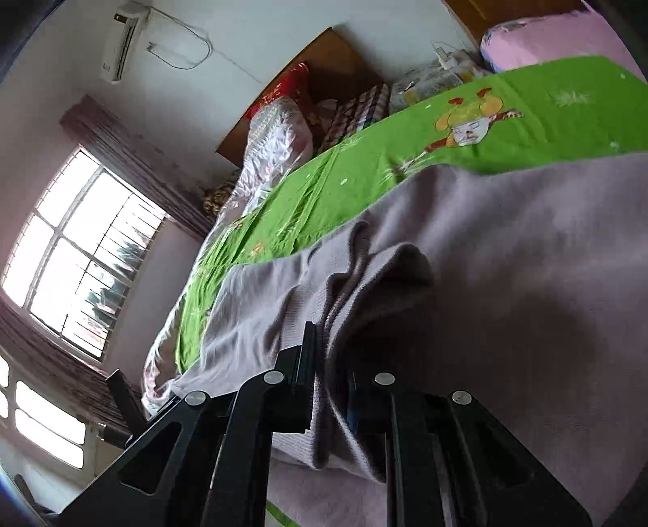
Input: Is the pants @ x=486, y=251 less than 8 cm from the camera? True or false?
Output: false
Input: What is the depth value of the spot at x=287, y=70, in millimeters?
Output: The spot at x=287, y=70 lies at roughly 1171 mm from the camera.
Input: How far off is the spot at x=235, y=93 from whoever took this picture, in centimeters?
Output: The camera sees the spot at x=235, y=93 at a depth of 140 cm.
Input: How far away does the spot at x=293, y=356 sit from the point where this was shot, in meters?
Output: The depth of the spot at x=293, y=356 is 0.09 m.
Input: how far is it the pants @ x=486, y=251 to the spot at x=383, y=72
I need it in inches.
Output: The 3D distance between the pants @ x=486, y=251 and the spot at x=383, y=72 comes to 58 in.
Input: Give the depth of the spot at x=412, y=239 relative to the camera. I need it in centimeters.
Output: Looking through the camera, the spot at x=412, y=239 is about 17 cm away.
